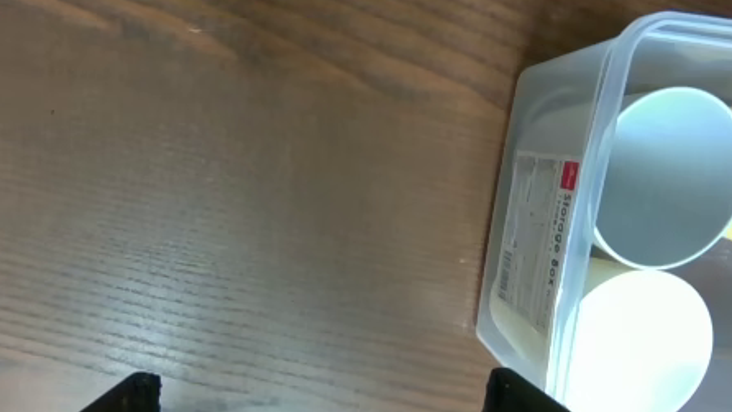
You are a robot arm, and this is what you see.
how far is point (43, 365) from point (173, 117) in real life 15 cm
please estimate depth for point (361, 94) 29 cm
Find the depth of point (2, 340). 26 cm
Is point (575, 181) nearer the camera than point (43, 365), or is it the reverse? point (575, 181)
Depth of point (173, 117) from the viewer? 27 cm
